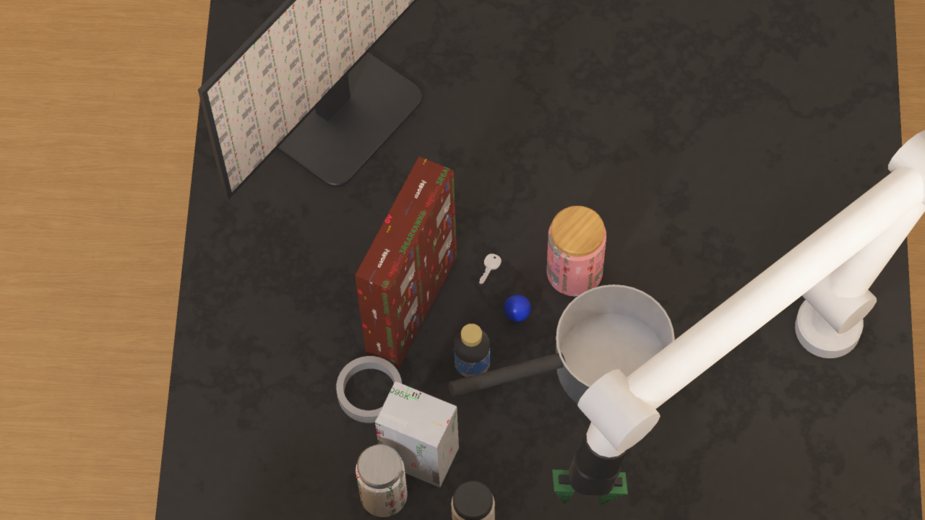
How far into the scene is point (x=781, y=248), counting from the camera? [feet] 10.7 ft
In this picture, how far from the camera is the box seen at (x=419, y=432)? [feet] 9.7 ft
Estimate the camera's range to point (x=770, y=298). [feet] 9.3 ft
